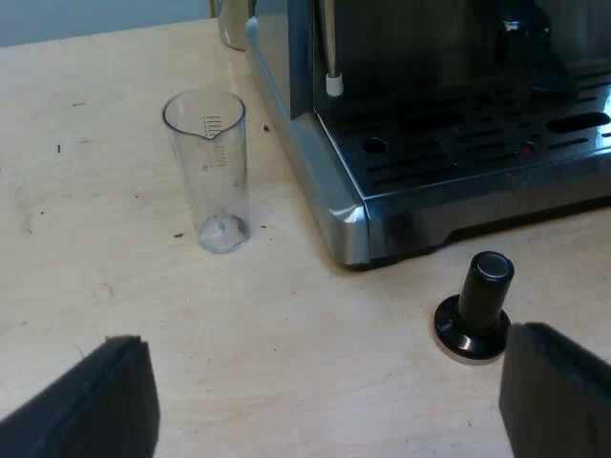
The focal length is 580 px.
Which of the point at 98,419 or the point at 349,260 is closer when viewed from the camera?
the point at 98,419

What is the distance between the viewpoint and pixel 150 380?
0.118 m

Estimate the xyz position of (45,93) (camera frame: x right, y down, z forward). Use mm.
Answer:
(-265, -148, 578)

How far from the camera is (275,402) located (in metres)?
0.352

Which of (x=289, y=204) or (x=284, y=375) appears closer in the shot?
(x=284, y=375)

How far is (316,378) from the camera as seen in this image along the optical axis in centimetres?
36.3

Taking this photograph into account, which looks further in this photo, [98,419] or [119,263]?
[119,263]

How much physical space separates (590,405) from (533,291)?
1.130 feet

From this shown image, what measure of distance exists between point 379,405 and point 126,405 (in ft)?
0.879

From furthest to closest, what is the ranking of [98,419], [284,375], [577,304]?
[577,304], [284,375], [98,419]

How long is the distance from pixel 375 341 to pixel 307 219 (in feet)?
0.401

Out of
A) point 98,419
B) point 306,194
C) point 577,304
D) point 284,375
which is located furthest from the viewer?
point 306,194

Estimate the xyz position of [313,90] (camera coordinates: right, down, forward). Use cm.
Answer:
(0.0, -12.0, 45.2)

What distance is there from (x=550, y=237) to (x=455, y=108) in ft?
0.411

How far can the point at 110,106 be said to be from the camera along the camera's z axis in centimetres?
56.4

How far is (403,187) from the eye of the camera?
402mm

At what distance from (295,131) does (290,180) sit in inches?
1.91

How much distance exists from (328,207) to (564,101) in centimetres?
18.6

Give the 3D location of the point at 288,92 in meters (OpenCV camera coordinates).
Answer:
(-0.019, -0.119, 0.455)

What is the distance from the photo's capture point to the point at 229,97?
37.5cm

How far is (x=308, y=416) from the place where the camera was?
1.134 ft

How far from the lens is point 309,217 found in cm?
46.1

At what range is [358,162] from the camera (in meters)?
0.420
